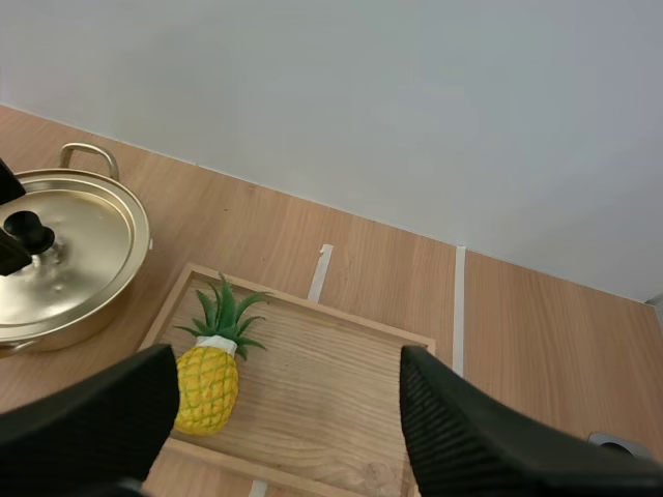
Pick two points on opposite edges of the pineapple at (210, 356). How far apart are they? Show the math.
True size ≈ 10.7 cm
Opposite edges: (175, 427), (237, 304)
Size in pixels = sqrt((237 - 175)^2 + (427 - 304)^2) = 138 px
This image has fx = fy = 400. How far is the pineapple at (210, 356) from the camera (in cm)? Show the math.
Depth = focal length * true size / size in pixels = 400 * 10.7 / 138 = 31.0 cm
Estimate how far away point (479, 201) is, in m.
0.448
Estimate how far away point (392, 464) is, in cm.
34.1
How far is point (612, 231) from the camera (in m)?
0.440
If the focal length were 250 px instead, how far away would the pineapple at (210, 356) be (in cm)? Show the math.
Depth = focal length * true size / size in pixels = 250 * 10.7 / 138 = 19.4 cm
